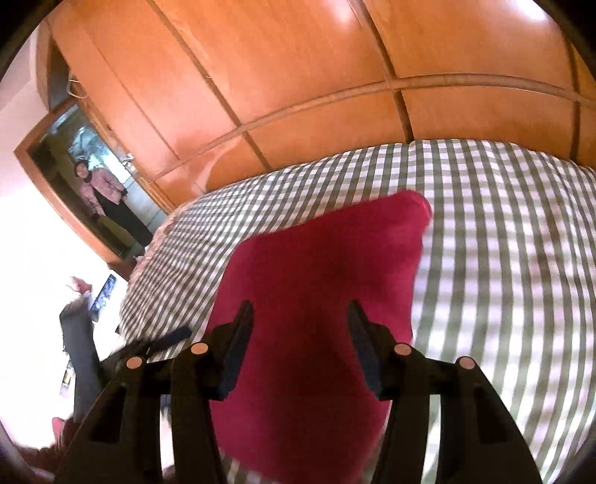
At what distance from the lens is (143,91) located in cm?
47.9

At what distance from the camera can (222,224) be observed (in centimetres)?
50.2

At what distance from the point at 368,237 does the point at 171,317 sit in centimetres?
38.5

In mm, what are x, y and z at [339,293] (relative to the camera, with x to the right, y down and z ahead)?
(32, 32, 167)

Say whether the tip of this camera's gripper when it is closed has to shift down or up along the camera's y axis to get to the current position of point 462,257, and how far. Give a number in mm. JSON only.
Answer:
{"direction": "up", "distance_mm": 29}

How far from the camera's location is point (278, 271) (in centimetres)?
20.8

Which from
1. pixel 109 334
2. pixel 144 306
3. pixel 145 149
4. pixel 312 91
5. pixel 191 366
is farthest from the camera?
pixel 109 334

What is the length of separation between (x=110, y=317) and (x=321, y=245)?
2.18m

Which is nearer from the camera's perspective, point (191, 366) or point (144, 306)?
point (191, 366)

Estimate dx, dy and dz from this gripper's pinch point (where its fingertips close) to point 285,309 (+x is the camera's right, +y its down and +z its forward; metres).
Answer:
(-0.011, 0.012, 0.051)

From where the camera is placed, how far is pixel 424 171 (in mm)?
297

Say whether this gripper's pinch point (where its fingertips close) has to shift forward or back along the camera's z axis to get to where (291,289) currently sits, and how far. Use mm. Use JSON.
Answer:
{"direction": "forward", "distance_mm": 60}

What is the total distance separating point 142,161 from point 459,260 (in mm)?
1191

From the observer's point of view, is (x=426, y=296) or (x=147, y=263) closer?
(x=426, y=296)

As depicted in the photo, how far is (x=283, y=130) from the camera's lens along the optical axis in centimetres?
47.3

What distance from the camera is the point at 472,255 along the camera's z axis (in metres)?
0.19

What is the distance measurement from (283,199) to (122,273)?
2121mm

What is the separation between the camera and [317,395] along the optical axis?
5.09 inches

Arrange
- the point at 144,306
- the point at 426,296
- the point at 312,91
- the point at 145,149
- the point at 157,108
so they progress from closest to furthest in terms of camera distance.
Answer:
1. the point at 426,296
2. the point at 312,91
3. the point at 144,306
4. the point at 157,108
5. the point at 145,149

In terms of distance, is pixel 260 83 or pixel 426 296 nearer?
pixel 426 296

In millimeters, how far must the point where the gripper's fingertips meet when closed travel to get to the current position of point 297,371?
52

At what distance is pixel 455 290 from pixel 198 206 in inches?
26.67

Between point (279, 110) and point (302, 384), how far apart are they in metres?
0.49

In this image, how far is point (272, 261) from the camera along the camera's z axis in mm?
220

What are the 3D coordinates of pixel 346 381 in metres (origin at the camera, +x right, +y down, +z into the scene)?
(0.032, 0.086, 0.130)

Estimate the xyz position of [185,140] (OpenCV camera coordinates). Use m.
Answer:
(-0.367, -0.359, 0.626)

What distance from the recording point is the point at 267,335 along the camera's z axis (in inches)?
6.94
